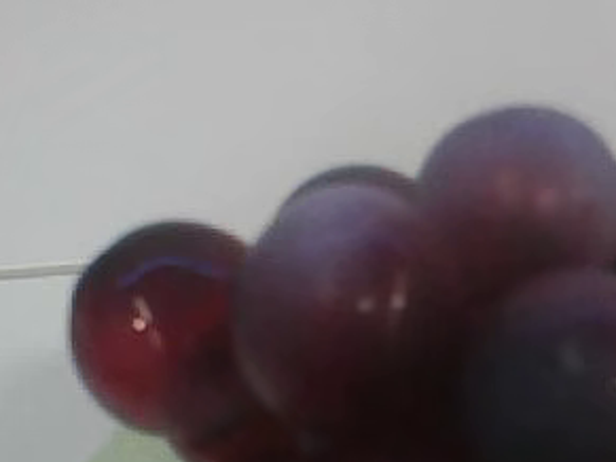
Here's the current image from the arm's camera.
> Which one is more in the foreground, pixel column 250, row 20 or pixel column 318, row 386?
Going with pixel column 318, row 386.
> Which one is more in the foreground, pixel column 159, row 380 or pixel column 22, row 128?
Going with pixel column 159, row 380.
> Which one is more in the foreground, the grape at column 526, row 420 or pixel column 100, row 107?
Going with the grape at column 526, row 420.
> Need depth of pixel column 348, row 70 from the camera.
Depth: 433 mm.
> distance from camera to pixel column 28, row 155?
Estimated at 410 mm.
> Distance of the grape at column 526, row 420 relative to pixel column 250, row 20?
Straight line: 398 mm.
> What's the as-the-crow-flies distance from pixel column 100, row 107 to pixel column 22, row 128?
Somewhere around 32 mm.
